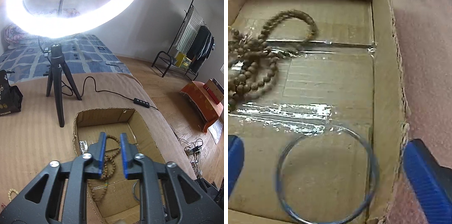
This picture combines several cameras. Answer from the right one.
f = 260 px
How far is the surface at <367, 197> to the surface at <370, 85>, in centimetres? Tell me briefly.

The real-world distance between the surface at <367, 197> and the surface at <370, 85> is approximately 9.6 cm.

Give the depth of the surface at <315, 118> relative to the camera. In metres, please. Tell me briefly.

The camera sees the surface at <315, 118> at a depth of 0.206 m.

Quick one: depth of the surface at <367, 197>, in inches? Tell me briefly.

Measured from the camera, the surface at <367, 197> is 6.8 in away.

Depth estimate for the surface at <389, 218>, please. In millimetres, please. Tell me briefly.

The surface at <389, 218> is at a depth of 174 mm.

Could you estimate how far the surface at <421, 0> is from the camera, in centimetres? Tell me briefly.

In camera coordinates, the surface at <421, 0> has a depth of 29.1 cm.

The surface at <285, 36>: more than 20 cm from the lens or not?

yep

